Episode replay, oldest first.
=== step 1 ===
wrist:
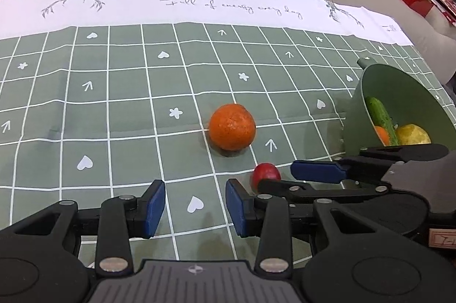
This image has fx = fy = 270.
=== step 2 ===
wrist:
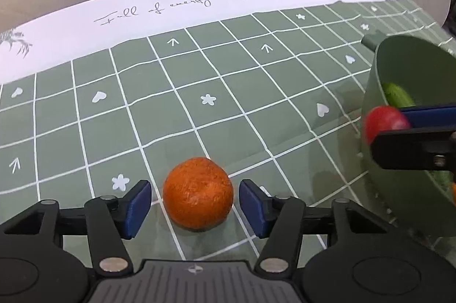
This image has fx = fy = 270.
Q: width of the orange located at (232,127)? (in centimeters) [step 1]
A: About 4.6 cm
